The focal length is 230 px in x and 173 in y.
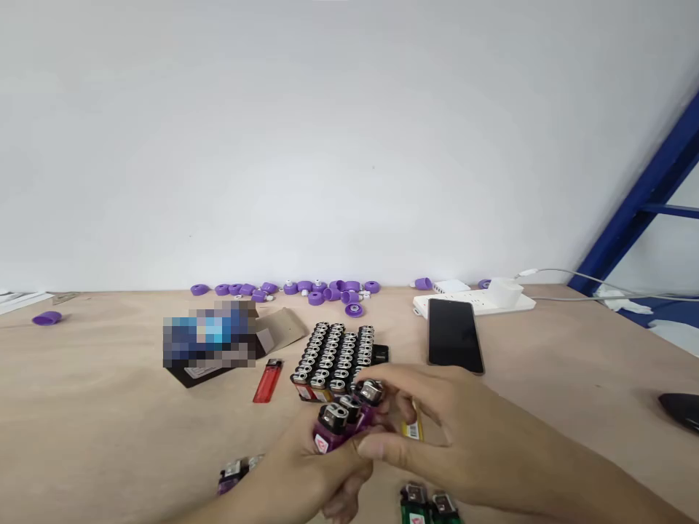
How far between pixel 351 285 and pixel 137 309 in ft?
1.803

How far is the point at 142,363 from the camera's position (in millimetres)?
378

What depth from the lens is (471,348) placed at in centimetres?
37.3

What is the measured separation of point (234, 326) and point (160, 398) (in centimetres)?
16.3

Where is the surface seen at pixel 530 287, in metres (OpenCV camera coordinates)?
(0.445, 0.083, 0.591)

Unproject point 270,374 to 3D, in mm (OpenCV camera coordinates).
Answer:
(-126, 234, 349)

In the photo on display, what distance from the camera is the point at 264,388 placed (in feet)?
1.066

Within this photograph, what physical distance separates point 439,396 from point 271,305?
17.46 inches

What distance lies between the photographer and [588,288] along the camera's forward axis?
0.588 m

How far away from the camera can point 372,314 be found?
0.491 meters

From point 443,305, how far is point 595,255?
38.3cm

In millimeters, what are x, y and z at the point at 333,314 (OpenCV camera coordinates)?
(-38, 154, 499)

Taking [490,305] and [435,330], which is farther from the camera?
[490,305]

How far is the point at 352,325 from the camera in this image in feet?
1.493

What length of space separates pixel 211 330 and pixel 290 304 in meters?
0.198

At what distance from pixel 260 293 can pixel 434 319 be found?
39.3 centimetres

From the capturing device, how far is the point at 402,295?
561 mm

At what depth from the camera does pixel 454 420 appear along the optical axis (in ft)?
0.478

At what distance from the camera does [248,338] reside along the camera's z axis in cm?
36.3
